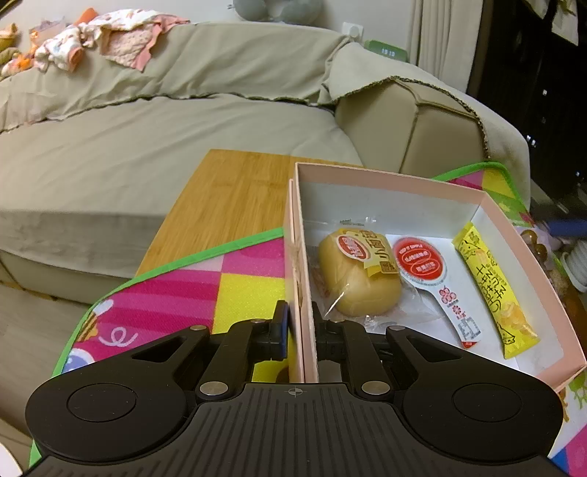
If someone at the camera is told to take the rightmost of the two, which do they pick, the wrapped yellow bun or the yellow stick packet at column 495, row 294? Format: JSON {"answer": "the yellow stick packet"}
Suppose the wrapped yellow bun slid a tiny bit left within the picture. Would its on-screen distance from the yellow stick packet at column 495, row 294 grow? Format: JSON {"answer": "yes"}
